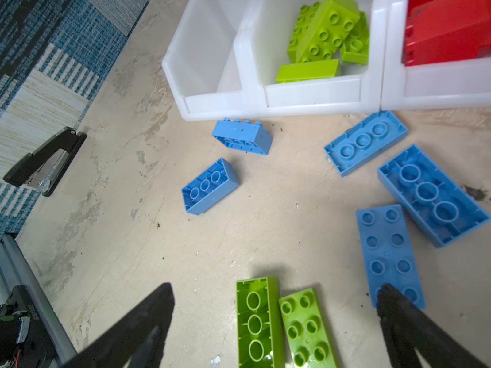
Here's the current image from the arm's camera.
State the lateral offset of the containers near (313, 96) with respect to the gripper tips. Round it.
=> 4cm to the right
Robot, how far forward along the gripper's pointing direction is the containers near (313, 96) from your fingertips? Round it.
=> 14cm
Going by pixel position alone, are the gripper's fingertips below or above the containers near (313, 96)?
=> below
